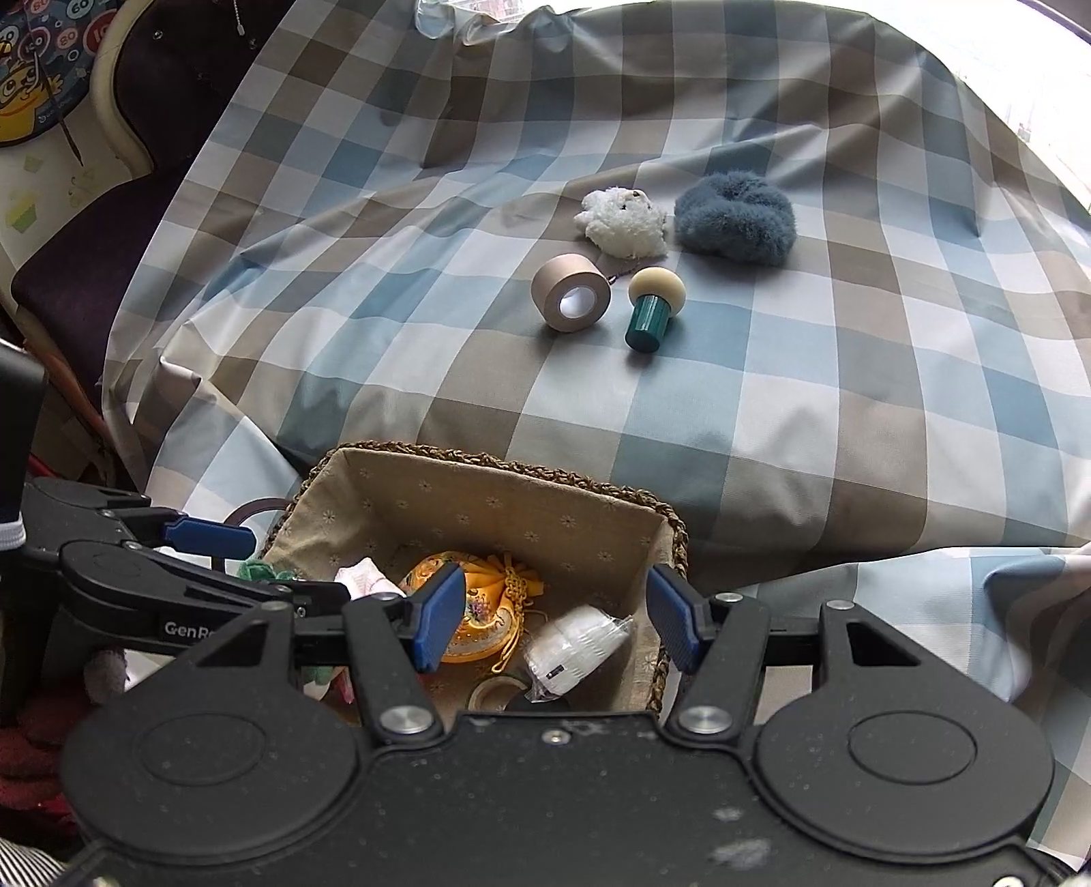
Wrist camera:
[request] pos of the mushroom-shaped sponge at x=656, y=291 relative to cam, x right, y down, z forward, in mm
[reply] 63, -101, 307
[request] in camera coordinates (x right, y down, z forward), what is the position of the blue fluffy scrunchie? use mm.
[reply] 128, -172, 325
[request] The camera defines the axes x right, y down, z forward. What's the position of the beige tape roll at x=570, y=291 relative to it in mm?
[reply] 8, -100, 308
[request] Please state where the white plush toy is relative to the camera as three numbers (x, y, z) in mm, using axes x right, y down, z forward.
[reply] 49, -168, 349
